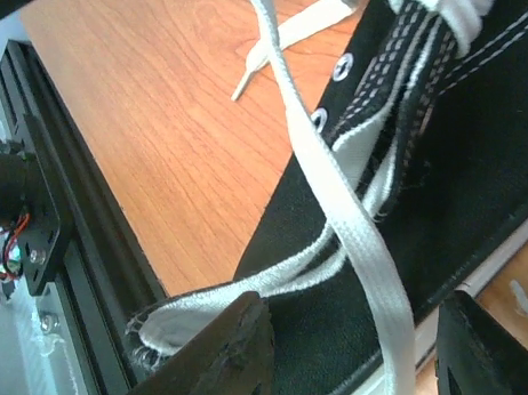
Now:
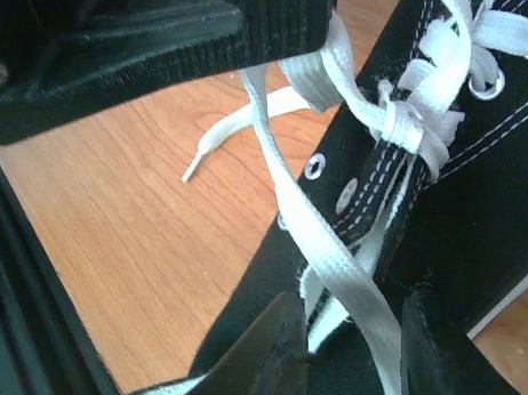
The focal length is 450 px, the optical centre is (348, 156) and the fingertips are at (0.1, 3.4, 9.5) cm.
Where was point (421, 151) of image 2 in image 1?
[442, 5]
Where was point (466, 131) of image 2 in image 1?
[505, 8]
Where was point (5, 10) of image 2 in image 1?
out of view
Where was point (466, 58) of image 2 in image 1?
out of view
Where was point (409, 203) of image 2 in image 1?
[431, 71]
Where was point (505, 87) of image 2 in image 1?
out of view
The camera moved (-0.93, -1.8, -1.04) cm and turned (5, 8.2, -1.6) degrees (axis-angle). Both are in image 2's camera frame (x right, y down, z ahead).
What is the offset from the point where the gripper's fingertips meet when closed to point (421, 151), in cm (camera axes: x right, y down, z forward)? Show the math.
Match in image 1: (442, 5)
Lens distortion: small
With the camera's turn undone = (442, 5) rotated by (-5, -8.2, 1.6) degrees = (378, 52)
Parallax in y = 52 - 151 = -99 px
Pixels from centre = 52 - 156 = -104 px
Depth = (focal length · move down - pixels from centre · move ahead) / parallax = (450 · (-1.8) - (-104) · (-1.04)) / (-99) = (-810 - 108.16) / (-99) = -918.16 / (-99) = 9.3 cm
Right of the camera = (x - centre x) · depth / focal length = (421 - 348) · 9.3 / 450 = 1.5 cm
Down from the camera = (y - centre y) · depth / focal length = (151 - 156) · 9.3 / 450 = -0.1 cm
Offset = (right, down, depth) - fingertips = (1.5, -0.1, 9.3) - (0.1, 3.4, 9.5) = (1.4, -3.5, -0.2) cm
Between the fingers? no
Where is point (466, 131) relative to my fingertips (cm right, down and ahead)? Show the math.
Match in image 1: (505, 8)
Lens distortion: small
With the camera's turn undone = (505, 8) rotated by (-5, -8.2, 1.6) degrees = (436, 58)
Parallax in y = 58 - 131 = -73 px
Pixels from centre = 58 - 156 = -98 px
Depth = (focal length · move down - pixels from centre · move ahead) / parallax = (450 · (-1.8) - (-98) · (-1.04)) / (-73) = (-810 - 101.92) / (-73) = -911.92 / (-73) = 12.5 cm
Right of the camera = (x - centre x) · depth / focal length = (466 - 348) · 12.5 / 450 = 3.3 cm
Down from the camera = (y - centre y) · depth / focal length = (131 - 156) · 12.5 / 450 = -0.7 cm
Offset = (right, down, depth) - fingertips = (3.3, -0.7, 12.5) - (0.1, 3.4, 9.5) = (3.2, -4.1, 3.0) cm
Between the fingers? no
